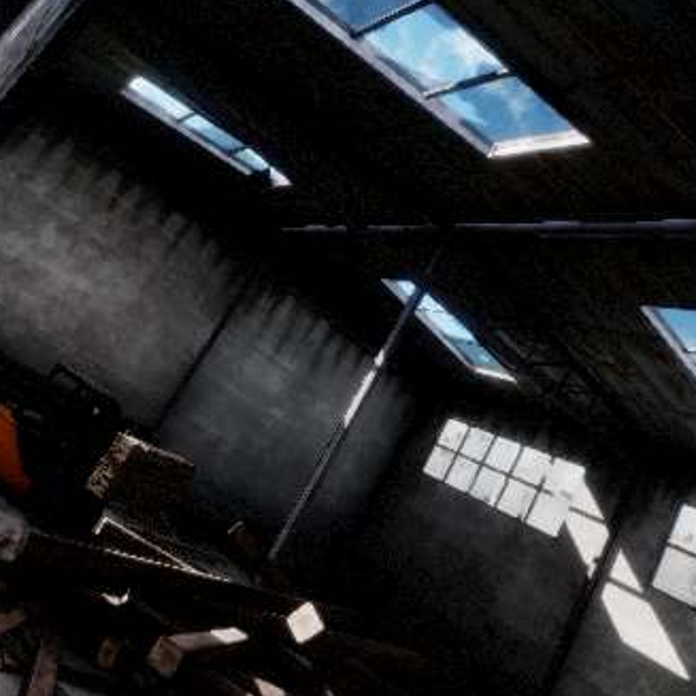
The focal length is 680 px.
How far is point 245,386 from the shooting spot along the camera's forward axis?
20.9 m

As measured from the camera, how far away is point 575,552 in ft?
59.1

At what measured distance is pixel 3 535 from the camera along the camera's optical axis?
33.9 feet

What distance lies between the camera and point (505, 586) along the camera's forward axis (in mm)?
18963

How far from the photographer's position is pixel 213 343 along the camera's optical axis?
19829mm

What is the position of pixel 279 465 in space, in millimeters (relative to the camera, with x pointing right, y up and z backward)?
(-2204, -3441, -21882)

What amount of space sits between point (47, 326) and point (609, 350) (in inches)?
535

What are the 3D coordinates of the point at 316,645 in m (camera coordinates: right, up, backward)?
(-0.29, -2.29, -5.90)

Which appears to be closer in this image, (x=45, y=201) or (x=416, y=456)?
(x=45, y=201)

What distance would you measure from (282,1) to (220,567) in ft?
46.2

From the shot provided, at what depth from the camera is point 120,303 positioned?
1845 centimetres

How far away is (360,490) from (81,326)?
10.7 metres

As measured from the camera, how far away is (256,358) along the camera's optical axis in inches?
823

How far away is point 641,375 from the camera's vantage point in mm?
14910

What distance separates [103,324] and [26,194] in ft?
13.2

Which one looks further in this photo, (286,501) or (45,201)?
(286,501)

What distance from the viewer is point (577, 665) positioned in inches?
660

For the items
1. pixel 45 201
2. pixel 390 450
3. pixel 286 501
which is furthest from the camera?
pixel 390 450

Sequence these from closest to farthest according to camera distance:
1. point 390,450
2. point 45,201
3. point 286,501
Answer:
point 45,201
point 286,501
point 390,450

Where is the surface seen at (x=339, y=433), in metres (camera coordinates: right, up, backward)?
(-0.22, -1.47, -13.10)

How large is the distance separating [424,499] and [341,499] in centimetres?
272

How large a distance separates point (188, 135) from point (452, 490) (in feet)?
42.8

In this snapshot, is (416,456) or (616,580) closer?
(616,580)
